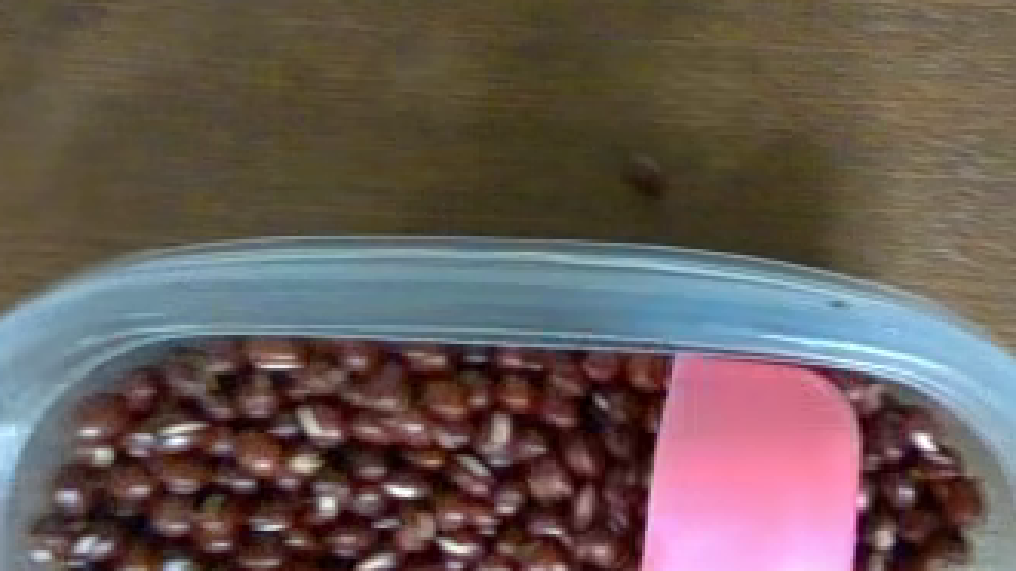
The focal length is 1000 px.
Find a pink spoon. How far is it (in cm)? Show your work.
Pixel: (753, 504)
Opposite edges: (650, 521), (853, 554)
Apparent span = √((853 − 650)² + (554 − 521)²) = 206 px
Actual span ≈ 2.5 cm
Depth = focal length × actual span ÷ apparent span = 1000 × 2.5 ÷ 206 = 12.1 cm
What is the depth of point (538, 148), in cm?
18.9
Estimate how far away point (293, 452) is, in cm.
14.7
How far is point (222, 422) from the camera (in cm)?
14.5
